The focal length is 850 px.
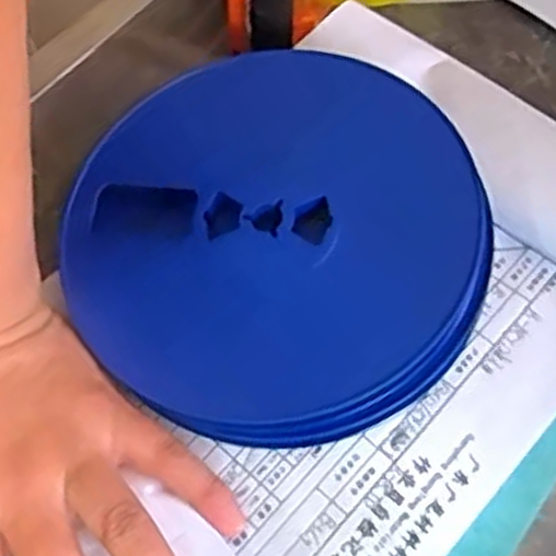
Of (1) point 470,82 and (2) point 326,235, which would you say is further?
(1) point 470,82

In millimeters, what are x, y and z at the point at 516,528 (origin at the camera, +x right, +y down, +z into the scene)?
(89, 93, 320)

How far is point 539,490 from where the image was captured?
328 millimetres

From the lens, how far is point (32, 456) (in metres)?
0.299

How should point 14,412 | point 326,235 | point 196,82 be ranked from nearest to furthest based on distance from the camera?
point 14,412, point 326,235, point 196,82

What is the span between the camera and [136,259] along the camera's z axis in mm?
358

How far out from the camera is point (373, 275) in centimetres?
34.7

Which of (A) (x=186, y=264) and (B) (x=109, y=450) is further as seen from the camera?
(A) (x=186, y=264)

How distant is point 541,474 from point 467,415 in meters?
0.035

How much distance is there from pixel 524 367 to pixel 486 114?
0.405ft

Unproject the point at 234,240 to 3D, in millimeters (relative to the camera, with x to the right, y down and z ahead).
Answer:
(-18, -16, 356)

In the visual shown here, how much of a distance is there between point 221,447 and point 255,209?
0.326 ft

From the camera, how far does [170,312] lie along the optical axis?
348 mm

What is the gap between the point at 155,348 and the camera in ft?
1.118

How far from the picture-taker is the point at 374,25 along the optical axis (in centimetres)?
43.1

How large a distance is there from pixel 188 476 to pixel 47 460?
0.051 m

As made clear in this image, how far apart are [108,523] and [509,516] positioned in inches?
5.79

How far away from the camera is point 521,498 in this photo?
0.324 meters

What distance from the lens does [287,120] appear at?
37.6 cm

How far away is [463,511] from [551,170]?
0.515ft

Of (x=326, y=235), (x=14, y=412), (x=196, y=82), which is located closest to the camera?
(x=14, y=412)

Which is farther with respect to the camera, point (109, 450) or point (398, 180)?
point (398, 180)

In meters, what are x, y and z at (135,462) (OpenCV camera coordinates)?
(-0.052, 0.067, 0.315)
